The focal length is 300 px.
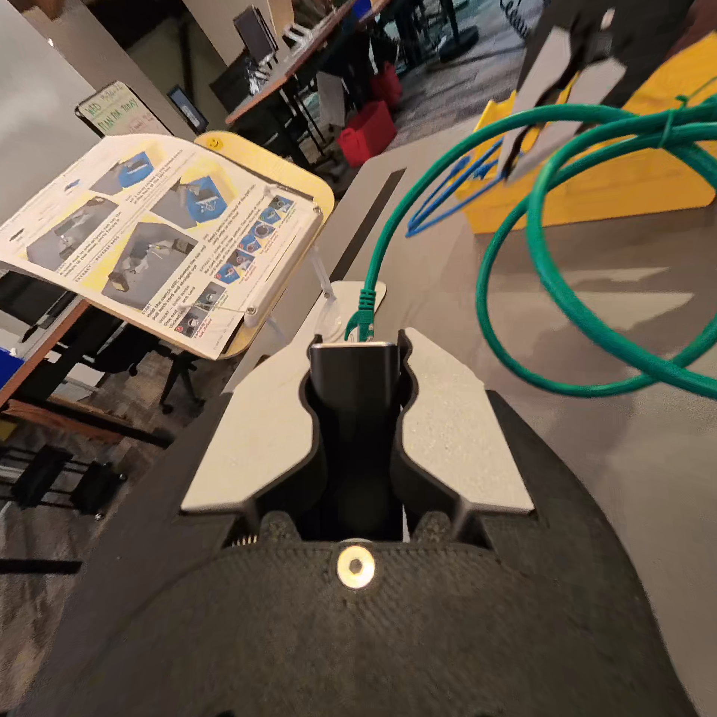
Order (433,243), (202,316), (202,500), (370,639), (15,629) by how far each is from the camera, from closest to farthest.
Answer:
(370,639)
(202,500)
(202,316)
(433,243)
(15,629)

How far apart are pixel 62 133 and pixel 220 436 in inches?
199.64

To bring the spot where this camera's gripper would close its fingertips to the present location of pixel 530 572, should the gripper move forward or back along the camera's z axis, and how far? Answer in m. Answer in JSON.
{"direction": "back", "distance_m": 0.091}

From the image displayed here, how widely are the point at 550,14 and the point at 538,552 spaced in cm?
35.1

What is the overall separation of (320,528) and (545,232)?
1.646ft

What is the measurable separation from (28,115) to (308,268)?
4.541 meters

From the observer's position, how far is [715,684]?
188 millimetres

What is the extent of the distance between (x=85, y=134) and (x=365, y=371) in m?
5.132

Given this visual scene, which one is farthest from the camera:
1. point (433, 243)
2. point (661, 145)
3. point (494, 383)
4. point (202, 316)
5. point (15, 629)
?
point (15, 629)

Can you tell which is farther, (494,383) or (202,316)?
(202,316)

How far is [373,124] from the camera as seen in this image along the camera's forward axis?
2.483 metres

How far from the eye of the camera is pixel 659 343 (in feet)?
0.969

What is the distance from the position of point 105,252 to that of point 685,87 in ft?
2.550

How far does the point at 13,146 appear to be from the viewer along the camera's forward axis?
2.989m

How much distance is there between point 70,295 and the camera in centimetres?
144.1

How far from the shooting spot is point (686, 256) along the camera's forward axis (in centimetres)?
32.2

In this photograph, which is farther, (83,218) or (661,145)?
(83,218)

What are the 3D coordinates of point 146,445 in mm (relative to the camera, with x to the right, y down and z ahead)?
(-1486, 609, 2110)

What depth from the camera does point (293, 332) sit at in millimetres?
635

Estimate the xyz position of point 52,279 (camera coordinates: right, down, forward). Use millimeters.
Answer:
(-379, -98, 373)

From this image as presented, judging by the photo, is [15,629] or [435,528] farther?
[15,629]

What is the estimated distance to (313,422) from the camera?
0.266 ft

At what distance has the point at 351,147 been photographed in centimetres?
259.3

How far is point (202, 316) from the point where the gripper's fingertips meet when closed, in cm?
32.3

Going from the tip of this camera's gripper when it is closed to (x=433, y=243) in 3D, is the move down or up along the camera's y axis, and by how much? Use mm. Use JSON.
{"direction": "up", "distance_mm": 200}

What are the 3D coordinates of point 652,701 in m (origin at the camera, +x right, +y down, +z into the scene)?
(0.038, 0.045, 0.039)

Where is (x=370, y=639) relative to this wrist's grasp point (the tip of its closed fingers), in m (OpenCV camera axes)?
(0.001, 0.050, -0.101)
